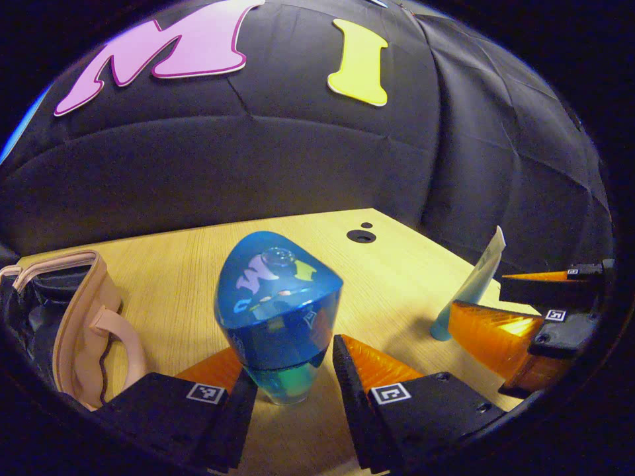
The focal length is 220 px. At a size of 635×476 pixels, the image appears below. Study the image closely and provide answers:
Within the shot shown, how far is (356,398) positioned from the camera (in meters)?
0.062

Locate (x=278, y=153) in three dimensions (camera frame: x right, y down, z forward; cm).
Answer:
(-6.8, -17.2, 35.2)

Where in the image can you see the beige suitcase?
(84, 324)

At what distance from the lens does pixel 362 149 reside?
1.373ft

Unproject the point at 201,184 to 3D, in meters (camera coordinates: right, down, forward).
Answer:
(-0.200, -0.107, 0.323)

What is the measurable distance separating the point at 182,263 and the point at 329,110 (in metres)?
0.394

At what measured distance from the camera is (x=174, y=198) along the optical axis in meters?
0.312

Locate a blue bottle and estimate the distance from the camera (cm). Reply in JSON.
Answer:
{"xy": [280, 310], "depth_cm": 5.6}

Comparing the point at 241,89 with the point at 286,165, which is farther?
the point at 286,165

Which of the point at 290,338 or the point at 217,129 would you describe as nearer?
the point at 290,338

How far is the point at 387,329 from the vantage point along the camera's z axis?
205 mm

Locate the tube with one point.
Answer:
(476, 280)

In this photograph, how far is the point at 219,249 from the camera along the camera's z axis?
0.322 m

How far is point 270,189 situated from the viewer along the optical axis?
392mm

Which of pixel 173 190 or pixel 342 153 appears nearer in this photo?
pixel 173 190

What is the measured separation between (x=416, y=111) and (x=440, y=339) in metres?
0.565

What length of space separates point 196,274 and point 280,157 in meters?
0.265

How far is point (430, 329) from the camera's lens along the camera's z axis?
0.199 meters

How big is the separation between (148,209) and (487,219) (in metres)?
0.829

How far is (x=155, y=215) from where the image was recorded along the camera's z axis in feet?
1.024
